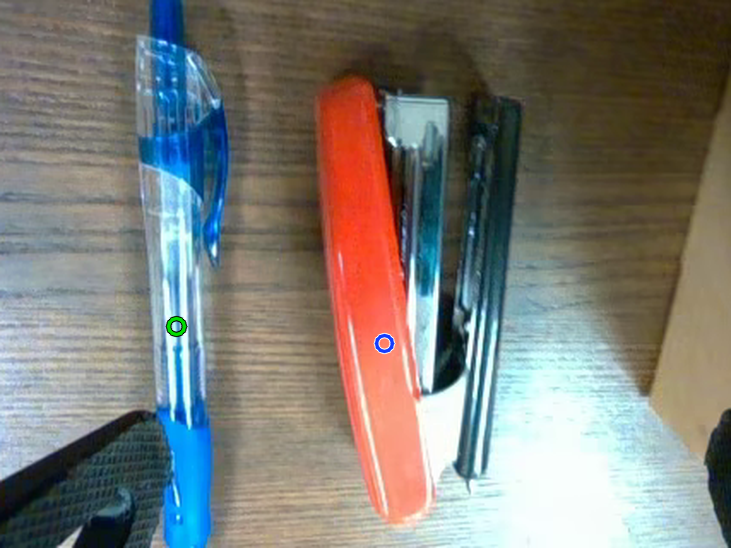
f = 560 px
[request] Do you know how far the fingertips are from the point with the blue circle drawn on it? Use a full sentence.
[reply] From the fingertips, the distance to the point with the blue circle drawn on it comes to 2.8 cm.
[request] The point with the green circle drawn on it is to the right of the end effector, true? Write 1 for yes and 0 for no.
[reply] 0
